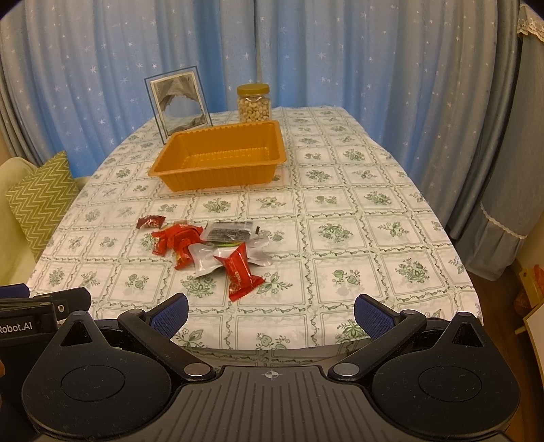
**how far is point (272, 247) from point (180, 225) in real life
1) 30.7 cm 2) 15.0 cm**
2) 15.0 cm

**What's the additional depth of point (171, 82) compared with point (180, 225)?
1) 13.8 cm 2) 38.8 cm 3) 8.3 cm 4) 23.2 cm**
4) 23.2 cm

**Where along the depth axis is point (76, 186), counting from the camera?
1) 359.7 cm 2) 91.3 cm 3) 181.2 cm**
2) 91.3 cm

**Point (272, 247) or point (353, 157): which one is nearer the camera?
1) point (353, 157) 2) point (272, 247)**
2) point (272, 247)

